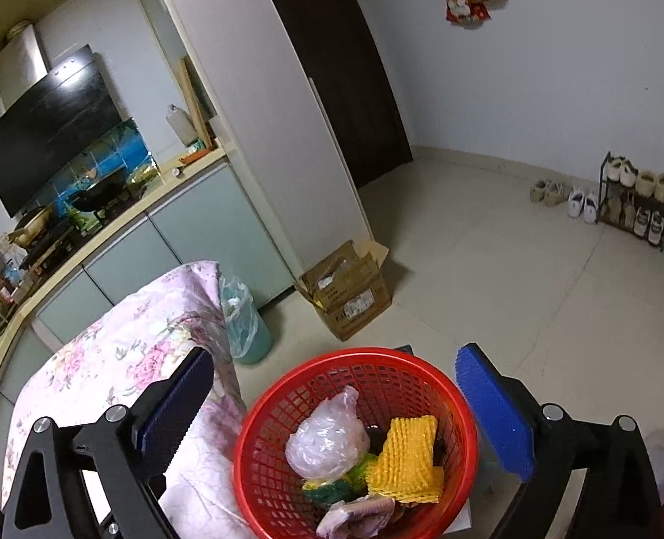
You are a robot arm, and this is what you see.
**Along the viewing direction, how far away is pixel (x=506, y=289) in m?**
About 1.03 m.

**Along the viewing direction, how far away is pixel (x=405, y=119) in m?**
About 2.10 m.

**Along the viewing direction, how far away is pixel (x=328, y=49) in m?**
About 1.62 m.

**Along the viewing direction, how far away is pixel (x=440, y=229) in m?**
About 1.46 m.

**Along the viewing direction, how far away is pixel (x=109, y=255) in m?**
About 0.97 m.

